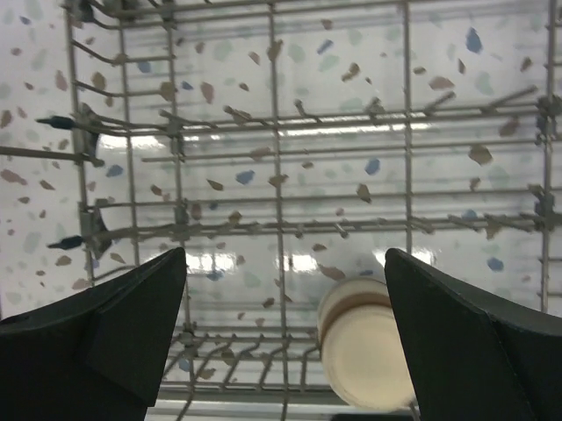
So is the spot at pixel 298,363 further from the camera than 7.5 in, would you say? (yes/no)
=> Yes.
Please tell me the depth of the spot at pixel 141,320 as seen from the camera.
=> 105 mm.
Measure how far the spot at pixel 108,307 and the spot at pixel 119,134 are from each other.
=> 254 mm.
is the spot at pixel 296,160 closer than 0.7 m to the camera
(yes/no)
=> Yes.
